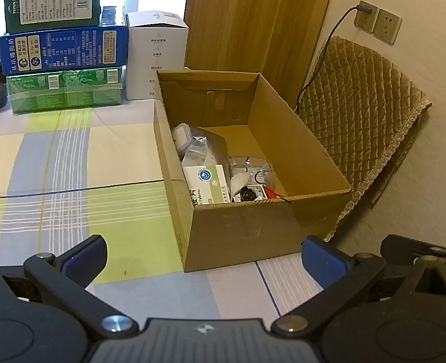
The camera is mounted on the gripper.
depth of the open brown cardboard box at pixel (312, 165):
0.447 m.
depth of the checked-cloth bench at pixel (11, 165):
0.447 m.
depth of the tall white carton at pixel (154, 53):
0.603 m.
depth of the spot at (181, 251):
0.389 m.
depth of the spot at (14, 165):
0.448 m.
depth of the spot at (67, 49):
0.506 m.
